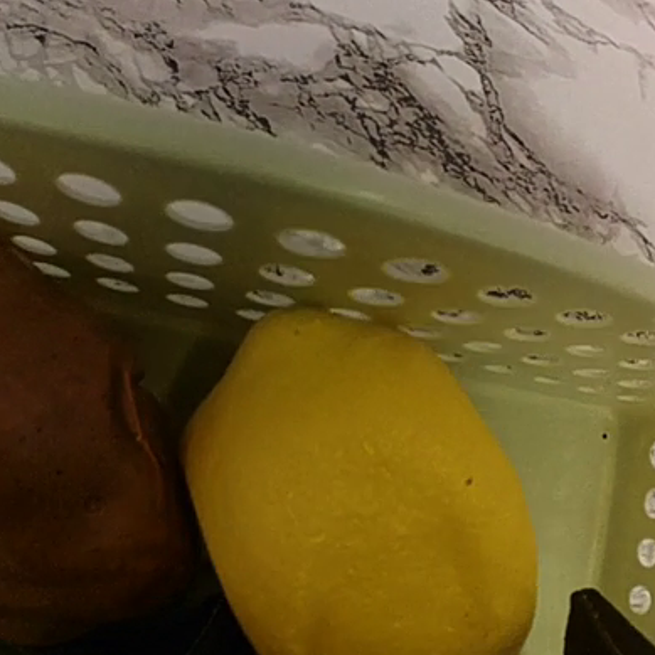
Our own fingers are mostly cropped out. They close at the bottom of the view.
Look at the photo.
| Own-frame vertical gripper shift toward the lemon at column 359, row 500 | up |
